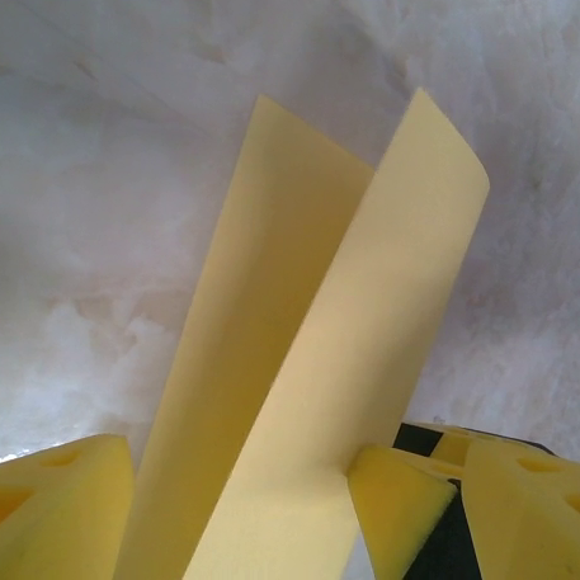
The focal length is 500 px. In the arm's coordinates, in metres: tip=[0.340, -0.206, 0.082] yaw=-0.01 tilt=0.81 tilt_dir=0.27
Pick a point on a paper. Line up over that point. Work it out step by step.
Paper: pixel (284, 490)
Going straight down, the gripper lands at: (127, 357)
Offset right in the image ≈ 0.023 m
Offset up in the image ≈ -0.035 m
Image right, in the arm's axes = (cos(yaw), sin(yaw)) = (cos(-0.01), sin(-0.01)) = (1.000, -0.010)
Image up, in the arm's axes = (-sin(yaw), cos(yaw)) = (0.010, 1.000)
Move = offset right × image right + offset up × image up = 0.023 × (1.000, -0.010) + (-0.035) × (0.010, 1.000) = (0.023, -0.035) m
Target = tip + move = (0.340, -0.206) + (0.023, -0.035) = (0.363, -0.241) m
Distance to move = √(0.023² + (-0.035)²) = 0.042 m
Lined up before the move (within 0.02 m)? 0.042 ≥ 0.02, so no
